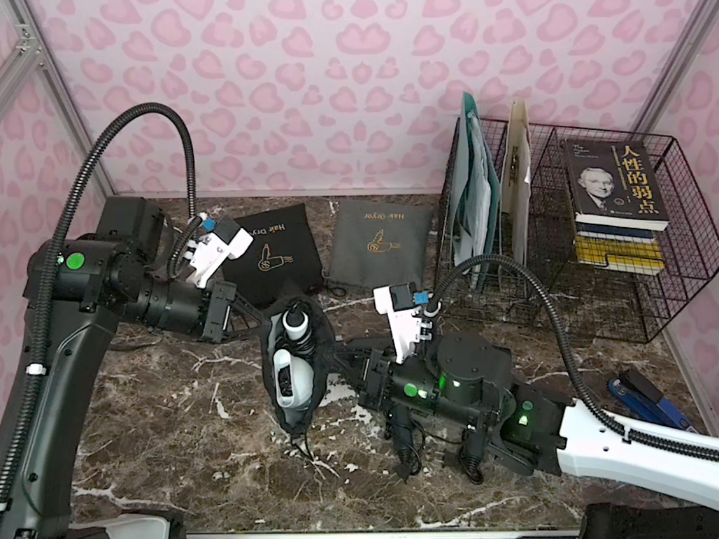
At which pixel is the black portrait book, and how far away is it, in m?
(617, 184), 0.936 m
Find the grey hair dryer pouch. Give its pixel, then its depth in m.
(375, 245), 1.136 m
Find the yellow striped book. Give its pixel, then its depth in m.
(639, 248), 0.960 m
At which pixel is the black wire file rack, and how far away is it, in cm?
(596, 228), 92.0 cm
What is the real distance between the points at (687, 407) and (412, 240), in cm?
57.1
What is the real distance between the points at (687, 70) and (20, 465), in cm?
119.4
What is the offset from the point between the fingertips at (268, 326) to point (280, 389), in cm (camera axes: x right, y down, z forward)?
1.3, 8.4, 1.9
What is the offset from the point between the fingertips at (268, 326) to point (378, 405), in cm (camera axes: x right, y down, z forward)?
13.1, 8.1, -5.5
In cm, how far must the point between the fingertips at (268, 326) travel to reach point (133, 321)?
16.4
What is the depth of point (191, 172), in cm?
59.0
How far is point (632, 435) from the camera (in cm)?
49.6
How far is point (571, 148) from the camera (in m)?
1.004
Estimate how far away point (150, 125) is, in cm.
114.0
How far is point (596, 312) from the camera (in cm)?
102.3
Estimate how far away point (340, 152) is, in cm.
118.9
